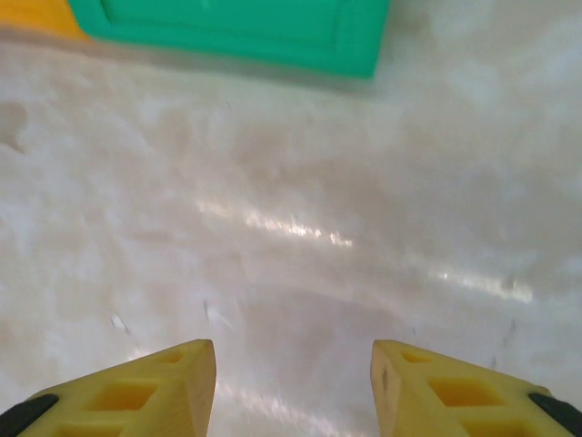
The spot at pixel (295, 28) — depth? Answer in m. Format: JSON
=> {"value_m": 0.121}
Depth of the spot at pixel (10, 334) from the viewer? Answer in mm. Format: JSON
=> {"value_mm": 192}
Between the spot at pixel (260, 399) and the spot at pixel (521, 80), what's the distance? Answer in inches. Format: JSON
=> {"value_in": 6.8}
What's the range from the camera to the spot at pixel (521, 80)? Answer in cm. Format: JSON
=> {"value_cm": 14.0}
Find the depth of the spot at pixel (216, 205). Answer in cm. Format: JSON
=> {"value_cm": 16.7}
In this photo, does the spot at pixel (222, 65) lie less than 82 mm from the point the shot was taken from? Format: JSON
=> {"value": false}
